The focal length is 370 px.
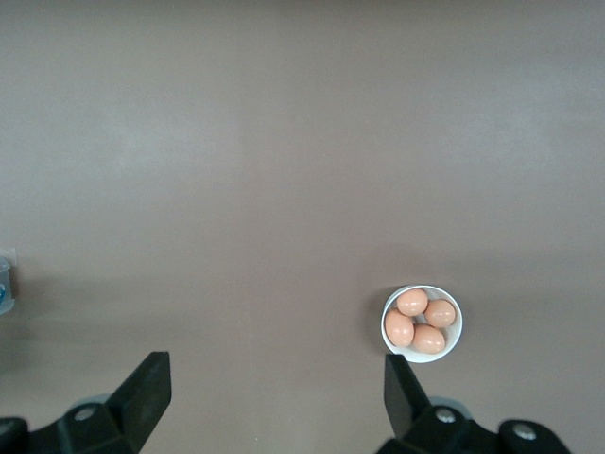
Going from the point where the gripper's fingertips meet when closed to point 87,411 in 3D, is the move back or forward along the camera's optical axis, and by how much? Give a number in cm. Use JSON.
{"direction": "back", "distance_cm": 5.7}

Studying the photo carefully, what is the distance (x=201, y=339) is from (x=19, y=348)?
0.31 meters

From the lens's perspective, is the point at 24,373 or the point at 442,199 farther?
the point at 24,373

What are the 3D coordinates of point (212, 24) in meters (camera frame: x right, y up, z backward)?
(-0.136, 0.299, -0.532)

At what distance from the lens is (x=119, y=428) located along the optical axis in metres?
0.11

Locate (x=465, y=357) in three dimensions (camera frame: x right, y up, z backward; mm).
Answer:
(257, -207, -582)

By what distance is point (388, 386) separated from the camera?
14.0cm

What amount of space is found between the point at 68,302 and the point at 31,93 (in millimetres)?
331

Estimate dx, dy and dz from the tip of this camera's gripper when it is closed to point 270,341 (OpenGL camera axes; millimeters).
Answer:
(-44, -123, -426)

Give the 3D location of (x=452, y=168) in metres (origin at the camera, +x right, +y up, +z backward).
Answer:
(0.221, 0.090, -0.547)

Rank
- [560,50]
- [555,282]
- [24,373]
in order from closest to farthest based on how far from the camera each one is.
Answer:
1. [560,50]
2. [555,282]
3. [24,373]

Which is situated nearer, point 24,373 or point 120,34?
point 120,34

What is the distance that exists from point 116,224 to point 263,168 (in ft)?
0.82

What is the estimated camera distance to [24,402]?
2.021ft

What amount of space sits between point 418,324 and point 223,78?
470mm

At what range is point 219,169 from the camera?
55.8cm

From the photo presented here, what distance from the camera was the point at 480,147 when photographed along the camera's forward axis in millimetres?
542

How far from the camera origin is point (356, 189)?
55.6cm

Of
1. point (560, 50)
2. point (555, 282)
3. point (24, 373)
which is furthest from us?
point (24, 373)

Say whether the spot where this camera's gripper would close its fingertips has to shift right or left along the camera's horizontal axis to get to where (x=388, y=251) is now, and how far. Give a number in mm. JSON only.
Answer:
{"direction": "right", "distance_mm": 141}

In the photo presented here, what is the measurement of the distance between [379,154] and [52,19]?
525 mm

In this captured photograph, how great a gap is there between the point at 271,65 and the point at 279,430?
583 millimetres

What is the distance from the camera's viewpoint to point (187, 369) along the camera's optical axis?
60.0cm

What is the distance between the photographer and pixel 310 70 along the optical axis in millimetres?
536

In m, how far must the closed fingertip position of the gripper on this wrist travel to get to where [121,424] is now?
0.07

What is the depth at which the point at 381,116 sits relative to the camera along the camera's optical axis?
54.1 centimetres

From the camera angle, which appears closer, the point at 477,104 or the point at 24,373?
the point at 477,104
